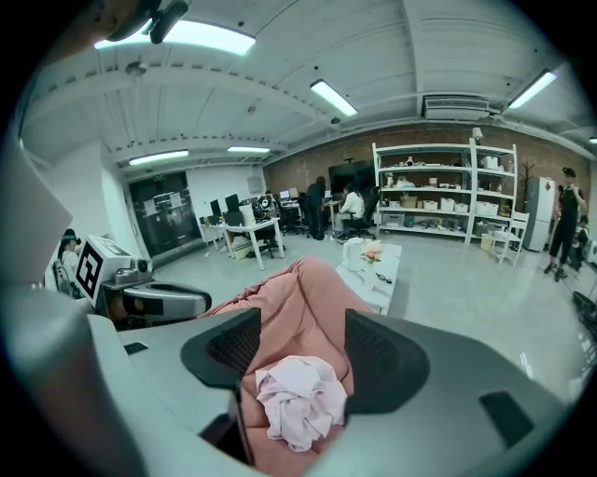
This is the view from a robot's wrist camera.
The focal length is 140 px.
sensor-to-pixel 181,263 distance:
3.25 metres
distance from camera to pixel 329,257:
2.57 metres
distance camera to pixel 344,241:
3.01 metres
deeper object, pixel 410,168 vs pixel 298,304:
pixel 410,168
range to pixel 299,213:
4.62 metres
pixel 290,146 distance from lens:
4.70 metres
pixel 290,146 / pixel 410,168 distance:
4.09 metres
